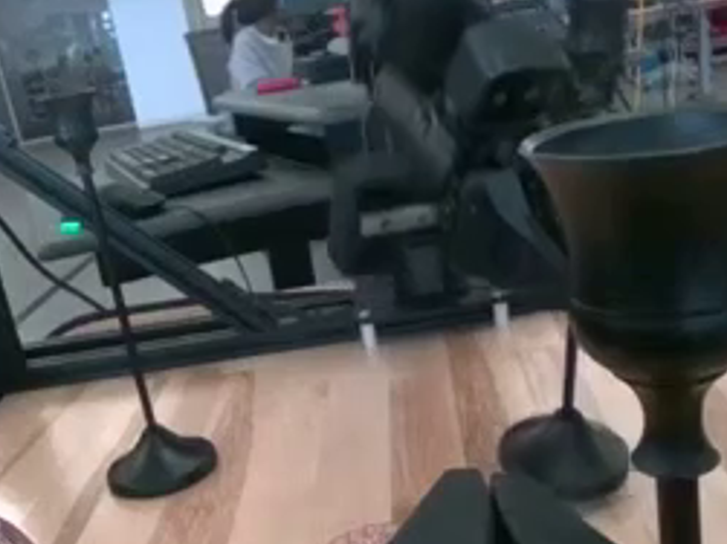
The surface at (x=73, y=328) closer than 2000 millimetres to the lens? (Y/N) Y
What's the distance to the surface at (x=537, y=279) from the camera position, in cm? roughly 46.3 centimetres
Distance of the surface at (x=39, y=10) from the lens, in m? roughly 3.936 metres
